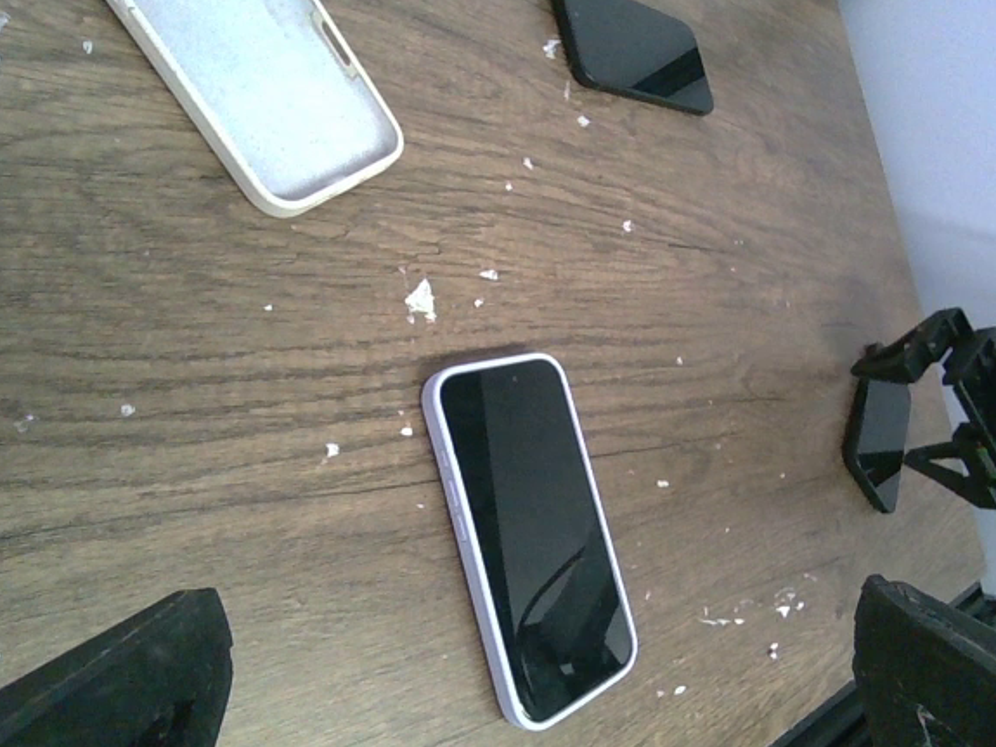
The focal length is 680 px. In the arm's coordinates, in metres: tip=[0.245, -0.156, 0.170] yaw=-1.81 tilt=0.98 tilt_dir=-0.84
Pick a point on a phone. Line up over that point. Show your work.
Phone: at (555, 619)
Where the gripper would land: (209, 615)
Error right in the picture ≈ 0.136 m
Error up in the picture ≈ -0.003 m
Picture right, in the arm's axes = (cos(yaw), sin(yaw)) = (cos(-1.81), sin(-1.81)) = (-0.237, -0.972)
Picture up, in the arm's axes = (-sin(yaw), cos(yaw)) = (0.972, -0.237)
Move = error right × picture right + error up × picture up = 0.136 × (-0.237, -0.972) + (-0.003) × (0.972, -0.237) = (-0.035, -0.131) m
Target = tip + move = (0.245, -0.156) + (-0.035, -0.131) = (0.210, -0.287) m
Length of the move = √((-0.035)² + (-0.131)²) = 0.136 m
Lined up before moving (within 0.02 m)? 0.136 ≥ 0.02, so no
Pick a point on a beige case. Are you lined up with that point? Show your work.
Beige case: at (236, 30)
Where the gripper would land: (209, 615)
Error right in the picture ≈ -0.022 m, ignoring height (the point only appears right of the landing spot because of the viewpoint)
Error up in the picture ≈ 0.214 m
Picture right, in the arm's axes = (cos(yaw), sin(yaw)) = (cos(-1.81), sin(-1.81)) = (-0.237, -0.972)
Picture up, in the arm's axes = (-sin(yaw), cos(yaw)) = (0.972, -0.237)
Move = error right × picture right + error up × picture up = -0.022 × (-0.237, -0.972) + 0.214 × (0.972, -0.237) = (0.213, -0.029) m
Target = tip + move = (0.245, -0.156) + (0.213, -0.029) = (0.458, -0.185) m
Length of the move = √(0.213² + (-0.029)²) = 0.215 m
Lined up (within 0.02 m)? 0.215 ≥ 0.02, so no
